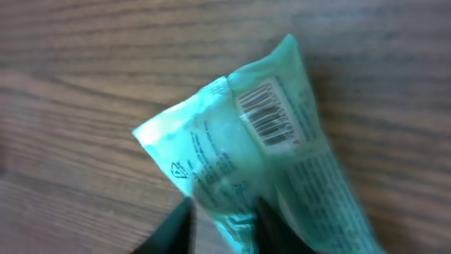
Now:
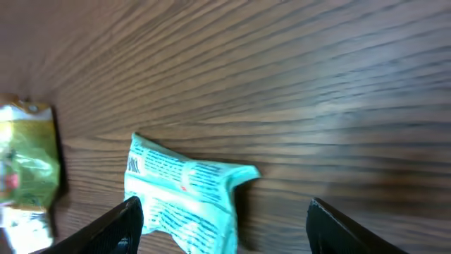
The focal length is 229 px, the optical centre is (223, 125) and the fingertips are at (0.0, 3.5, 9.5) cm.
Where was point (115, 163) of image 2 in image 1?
[99, 131]
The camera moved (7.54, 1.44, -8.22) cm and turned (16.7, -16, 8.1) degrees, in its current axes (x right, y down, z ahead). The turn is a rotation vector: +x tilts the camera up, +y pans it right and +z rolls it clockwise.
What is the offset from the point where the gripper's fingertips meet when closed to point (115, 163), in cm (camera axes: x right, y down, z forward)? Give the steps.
In image 1: (99, 131)
Lens distortion: small
With the camera's turn undone = (99, 131) rotated by (-16.7, 16, -8.1) degrees = (175, 209)
Parallax in x = 175 - 115 = 60 px
Pixels from centre = 175 - 223 = -48 px
Depth = (focal length * move right - pixels from centre * move ahead) / parallax = (229 * 7.54 - (-48) * (-8.22)) / 60 = (1726.66 - 394.56) / 60 = 1332.1 / 60 = 22.2 cm
Right of the camera = (x - centre x) * depth / focal length = (115 - 223) * 22.2 / 229 = -10.5 cm
Down from the camera = (y - centre y) * depth / focal length = (163 - 125) * 22.2 / 229 = 3.7 cm
Offset = (right, down, depth) - fingertips = (-10.5, 3.7, 22.2) - (0.0, 3.5, 9.5) = (-10.5, 0.2, 12.7) cm
Is that point where the fingertips would close? no
